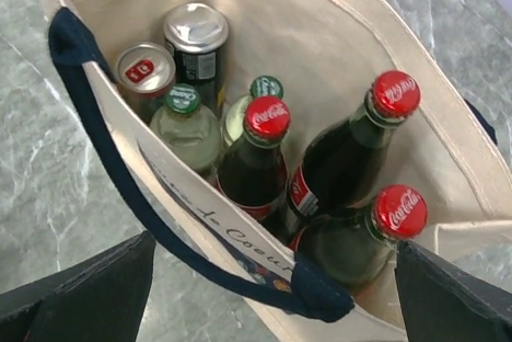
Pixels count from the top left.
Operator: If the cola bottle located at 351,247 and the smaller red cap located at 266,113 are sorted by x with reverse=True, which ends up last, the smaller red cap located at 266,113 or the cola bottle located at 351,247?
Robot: the smaller red cap
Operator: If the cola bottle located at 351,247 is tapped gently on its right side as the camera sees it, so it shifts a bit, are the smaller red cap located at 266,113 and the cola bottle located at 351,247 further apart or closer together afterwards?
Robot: closer together
